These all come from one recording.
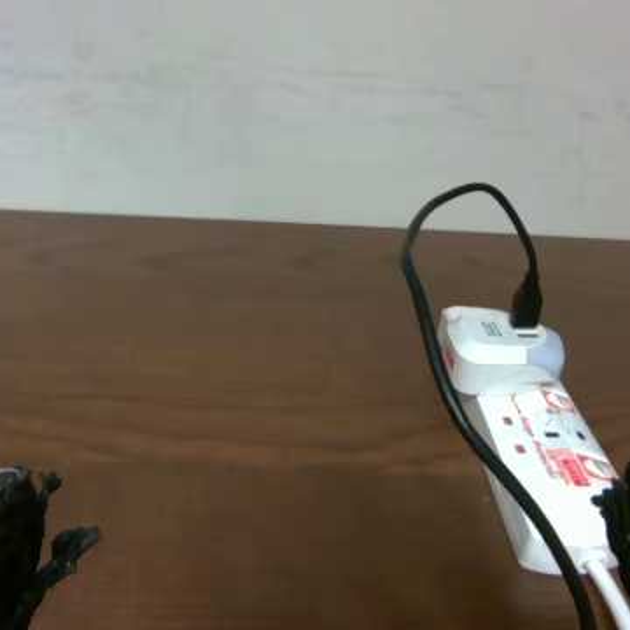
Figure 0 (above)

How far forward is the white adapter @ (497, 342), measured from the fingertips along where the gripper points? Around 22.5 centimetres to go.
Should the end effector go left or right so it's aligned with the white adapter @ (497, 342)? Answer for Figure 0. Right, judging by the image.
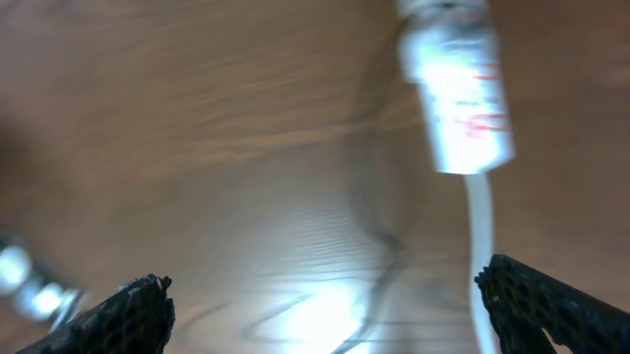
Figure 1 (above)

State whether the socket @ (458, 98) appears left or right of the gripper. Hmm, right.
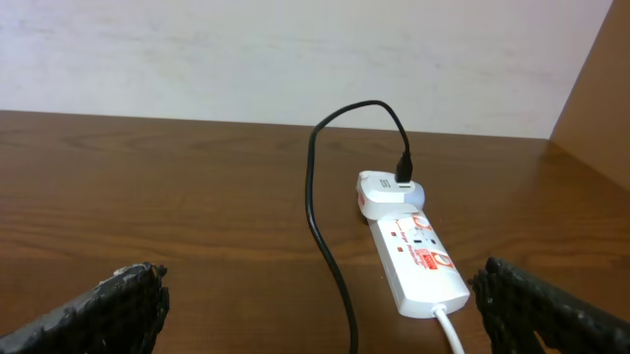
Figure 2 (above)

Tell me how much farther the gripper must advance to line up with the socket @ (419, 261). 16.5 centimetres or so.
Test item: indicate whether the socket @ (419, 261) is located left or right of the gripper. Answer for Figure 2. My answer: right.
